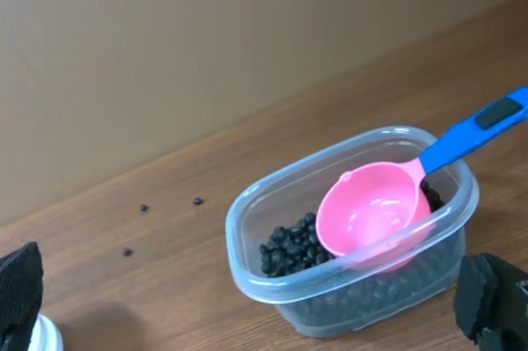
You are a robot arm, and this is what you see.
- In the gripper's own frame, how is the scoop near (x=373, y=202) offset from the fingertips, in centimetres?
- right by 7.9 cm; down by 11.1 cm; forward by 17.7 cm
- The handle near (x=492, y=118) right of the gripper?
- yes
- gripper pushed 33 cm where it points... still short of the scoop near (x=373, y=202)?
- no
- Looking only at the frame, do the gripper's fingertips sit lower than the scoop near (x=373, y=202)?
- yes
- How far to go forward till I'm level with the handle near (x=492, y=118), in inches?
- roughly 6.3 in
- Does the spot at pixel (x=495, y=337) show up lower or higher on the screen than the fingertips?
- lower
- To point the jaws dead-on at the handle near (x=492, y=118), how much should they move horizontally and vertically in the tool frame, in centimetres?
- right by 13.6 cm; down by 3.9 cm
